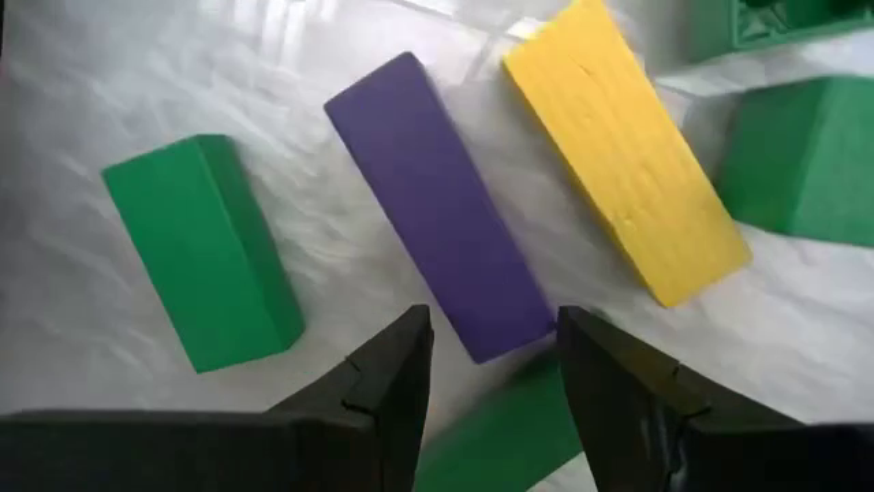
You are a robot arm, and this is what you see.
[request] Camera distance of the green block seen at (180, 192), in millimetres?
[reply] 112 mm.
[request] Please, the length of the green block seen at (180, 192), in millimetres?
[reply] 60 mm.
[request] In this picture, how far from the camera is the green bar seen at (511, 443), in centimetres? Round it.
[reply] 12 cm.
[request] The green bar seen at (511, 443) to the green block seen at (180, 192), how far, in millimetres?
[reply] 111 mm.
